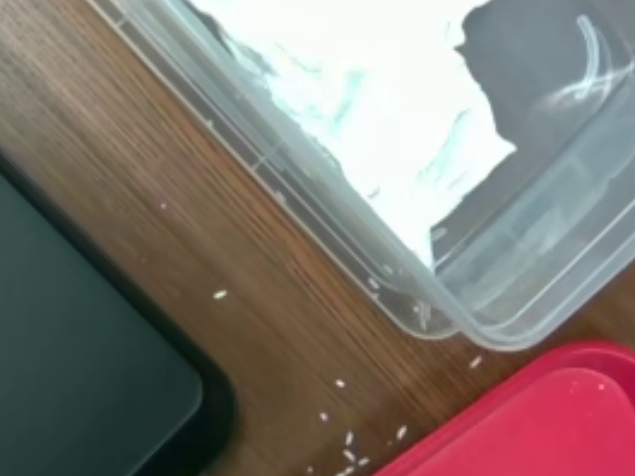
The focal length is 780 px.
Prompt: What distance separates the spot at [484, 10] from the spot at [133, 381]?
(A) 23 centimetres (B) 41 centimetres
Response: A

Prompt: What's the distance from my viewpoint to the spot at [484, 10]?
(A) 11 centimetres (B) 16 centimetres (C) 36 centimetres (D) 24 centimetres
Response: C

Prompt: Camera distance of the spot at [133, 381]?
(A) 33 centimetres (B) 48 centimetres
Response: A

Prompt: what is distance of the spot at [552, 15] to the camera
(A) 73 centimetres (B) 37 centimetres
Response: B

